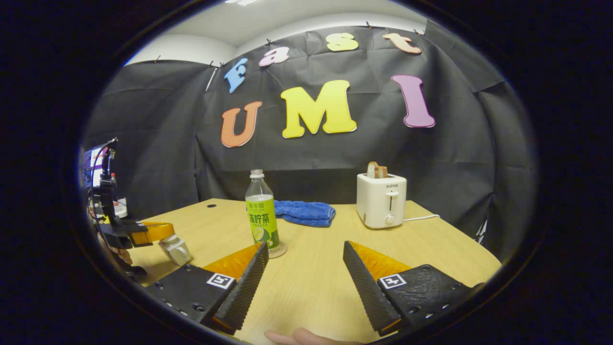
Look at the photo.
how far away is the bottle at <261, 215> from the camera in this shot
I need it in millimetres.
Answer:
around 291 millimetres
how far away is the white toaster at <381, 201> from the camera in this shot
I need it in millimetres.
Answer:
around 370 millimetres
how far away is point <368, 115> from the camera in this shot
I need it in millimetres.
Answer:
around 564 millimetres
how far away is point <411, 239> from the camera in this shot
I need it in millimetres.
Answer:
around 289 millimetres
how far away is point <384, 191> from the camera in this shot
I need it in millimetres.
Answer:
around 365 millimetres
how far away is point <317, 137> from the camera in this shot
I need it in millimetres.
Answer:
around 664 millimetres
